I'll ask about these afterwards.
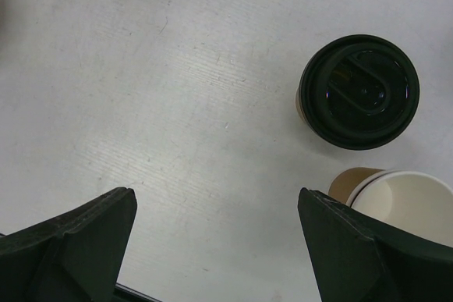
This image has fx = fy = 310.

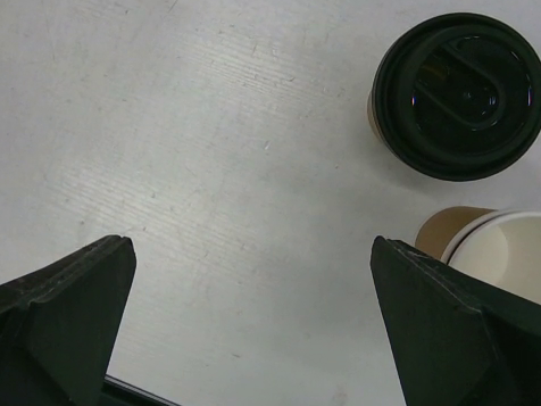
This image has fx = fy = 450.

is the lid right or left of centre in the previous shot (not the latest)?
Right
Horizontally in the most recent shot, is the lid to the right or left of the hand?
Right
